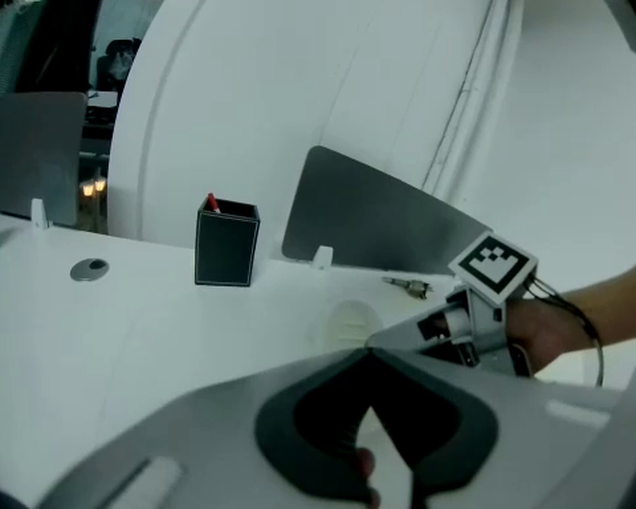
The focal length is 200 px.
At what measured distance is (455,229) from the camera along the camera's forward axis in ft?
1.753

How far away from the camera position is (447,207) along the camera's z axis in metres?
0.480

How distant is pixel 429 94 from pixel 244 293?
2.993 ft

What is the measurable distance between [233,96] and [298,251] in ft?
1.436

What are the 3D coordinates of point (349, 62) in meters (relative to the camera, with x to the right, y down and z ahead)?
(0.065, -0.583, 0.461)

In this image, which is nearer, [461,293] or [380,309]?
[461,293]

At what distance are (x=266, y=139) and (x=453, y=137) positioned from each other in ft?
2.346

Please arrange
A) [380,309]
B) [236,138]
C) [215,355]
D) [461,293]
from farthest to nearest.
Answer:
1. [236,138]
2. [380,309]
3. [215,355]
4. [461,293]

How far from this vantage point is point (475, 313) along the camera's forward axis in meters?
0.135

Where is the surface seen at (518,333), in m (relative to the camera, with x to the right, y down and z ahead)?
(0.163, 0.070, 0.109)

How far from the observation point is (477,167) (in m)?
0.714

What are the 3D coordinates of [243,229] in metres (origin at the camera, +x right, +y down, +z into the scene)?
(-0.108, -0.034, 0.286)

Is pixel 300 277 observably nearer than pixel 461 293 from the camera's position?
No

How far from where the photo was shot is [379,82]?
0.514 m

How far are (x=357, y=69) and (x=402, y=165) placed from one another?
38.0 cm

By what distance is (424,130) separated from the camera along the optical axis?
642 mm

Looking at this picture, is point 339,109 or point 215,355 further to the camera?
point 339,109

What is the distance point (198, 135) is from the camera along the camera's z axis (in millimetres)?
451

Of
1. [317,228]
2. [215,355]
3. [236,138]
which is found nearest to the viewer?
[215,355]

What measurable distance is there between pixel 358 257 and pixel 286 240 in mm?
179

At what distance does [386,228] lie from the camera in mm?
460

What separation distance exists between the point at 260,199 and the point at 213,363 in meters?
0.479

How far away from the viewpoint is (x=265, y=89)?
0.446 metres
